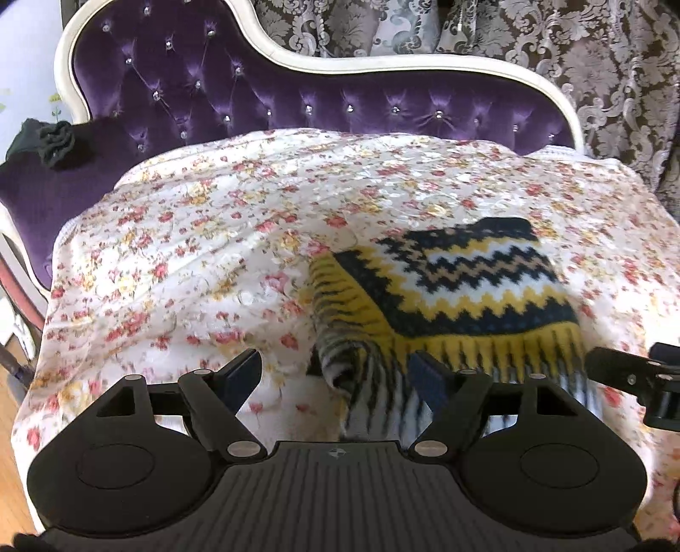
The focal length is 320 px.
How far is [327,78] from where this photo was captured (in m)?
0.579

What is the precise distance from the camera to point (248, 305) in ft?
0.872

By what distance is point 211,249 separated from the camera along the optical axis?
344mm

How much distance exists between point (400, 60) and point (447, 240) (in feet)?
1.663

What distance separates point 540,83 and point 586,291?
1.748 feet

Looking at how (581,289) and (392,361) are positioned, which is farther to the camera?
(581,289)

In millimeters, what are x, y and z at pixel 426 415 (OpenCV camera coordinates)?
(52, 75, 165)

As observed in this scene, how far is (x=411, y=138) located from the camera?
55.5cm

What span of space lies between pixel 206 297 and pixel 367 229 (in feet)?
0.617

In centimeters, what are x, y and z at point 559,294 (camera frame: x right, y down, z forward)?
(17.3, 0.7, 20.0)

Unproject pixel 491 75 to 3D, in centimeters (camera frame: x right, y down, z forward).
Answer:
(33.3, -45.0, 50.9)

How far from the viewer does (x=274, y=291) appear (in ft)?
0.901

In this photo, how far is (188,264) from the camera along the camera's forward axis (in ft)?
1.090

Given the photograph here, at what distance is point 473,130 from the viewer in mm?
576

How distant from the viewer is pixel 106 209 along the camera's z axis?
42.5cm

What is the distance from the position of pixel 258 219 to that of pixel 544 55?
72.6cm

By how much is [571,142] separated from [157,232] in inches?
34.05

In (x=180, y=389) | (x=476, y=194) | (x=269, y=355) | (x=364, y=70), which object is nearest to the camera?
(x=180, y=389)

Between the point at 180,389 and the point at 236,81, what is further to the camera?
the point at 236,81

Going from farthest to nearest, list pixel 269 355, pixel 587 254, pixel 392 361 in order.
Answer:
pixel 587 254
pixel 269 355
pixel 392 361

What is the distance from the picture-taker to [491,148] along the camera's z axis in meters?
0.560

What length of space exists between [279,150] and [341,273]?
1.244 feet

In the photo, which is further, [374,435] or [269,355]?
[269,355]
